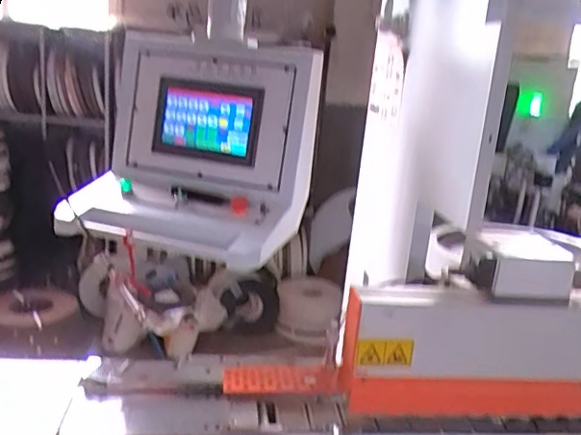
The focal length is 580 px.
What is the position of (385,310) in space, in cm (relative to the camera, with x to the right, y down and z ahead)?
(16.7, 16.4, 102.3)

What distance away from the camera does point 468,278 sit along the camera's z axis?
3.721ft

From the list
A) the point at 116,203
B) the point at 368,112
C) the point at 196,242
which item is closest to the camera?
the point at 196,242

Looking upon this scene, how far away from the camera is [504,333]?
1081mm

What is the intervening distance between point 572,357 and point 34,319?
2202 millimetres

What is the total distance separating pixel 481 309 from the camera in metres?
1.069

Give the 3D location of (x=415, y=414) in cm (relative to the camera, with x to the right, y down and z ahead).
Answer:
(23.4, 37.0, 108.8)

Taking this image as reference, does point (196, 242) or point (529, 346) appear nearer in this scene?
point (529, 346)

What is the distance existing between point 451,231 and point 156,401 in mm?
1440

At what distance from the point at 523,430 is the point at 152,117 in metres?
1.075

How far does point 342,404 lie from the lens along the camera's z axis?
1.115 m

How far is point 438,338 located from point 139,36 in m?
0.935

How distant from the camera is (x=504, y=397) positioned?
1.104m

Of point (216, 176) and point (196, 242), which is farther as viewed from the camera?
point (216, 176)

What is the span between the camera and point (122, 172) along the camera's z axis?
146.2 cm

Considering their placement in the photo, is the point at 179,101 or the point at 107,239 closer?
the point at 107,239

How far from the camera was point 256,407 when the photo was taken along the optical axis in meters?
1.122

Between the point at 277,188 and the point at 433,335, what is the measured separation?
1.771 ft

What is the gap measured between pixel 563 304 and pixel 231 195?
28.67 inches

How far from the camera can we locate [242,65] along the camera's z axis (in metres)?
1.348

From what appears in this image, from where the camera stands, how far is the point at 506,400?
110.8cm

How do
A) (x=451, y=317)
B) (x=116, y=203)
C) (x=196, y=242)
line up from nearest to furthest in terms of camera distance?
1. (x=451, y=317)
2. (x=196, y=242)
3. (x=116, y=203)

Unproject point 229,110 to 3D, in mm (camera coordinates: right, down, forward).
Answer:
(-142, -249, 1342)
